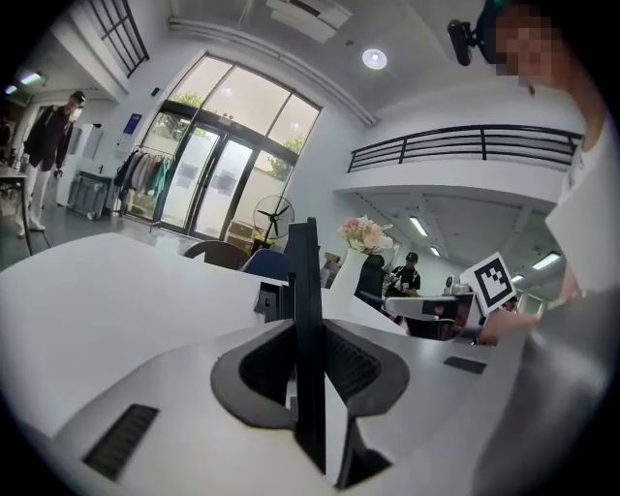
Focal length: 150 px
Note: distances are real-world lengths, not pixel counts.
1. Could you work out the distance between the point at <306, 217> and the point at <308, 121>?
about 8.7 feet
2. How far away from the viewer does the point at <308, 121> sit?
about 10.5 feet
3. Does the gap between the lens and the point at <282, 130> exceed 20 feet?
no
